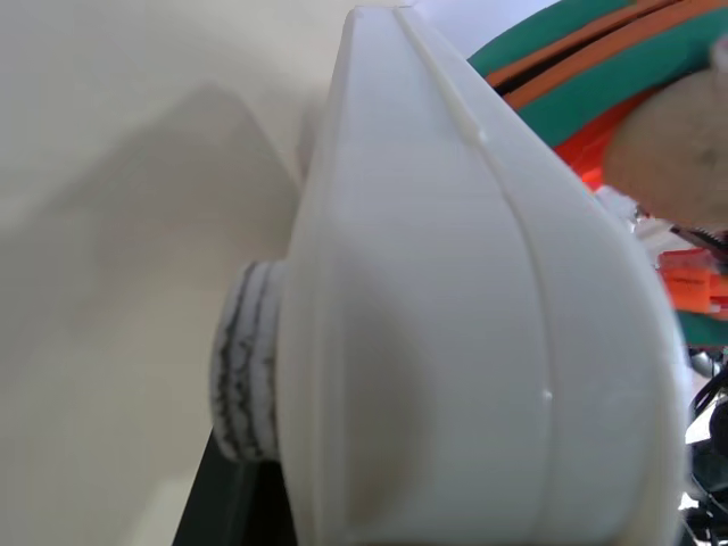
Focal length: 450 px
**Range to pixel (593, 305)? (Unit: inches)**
2.2 in.

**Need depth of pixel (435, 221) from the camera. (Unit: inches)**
2.5 in.

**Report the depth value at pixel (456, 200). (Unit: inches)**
2.6 in.

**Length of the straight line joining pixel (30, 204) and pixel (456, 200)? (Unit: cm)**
16.2 cm.

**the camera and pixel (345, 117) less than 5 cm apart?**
No.

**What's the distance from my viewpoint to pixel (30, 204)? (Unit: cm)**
15.7 cm.

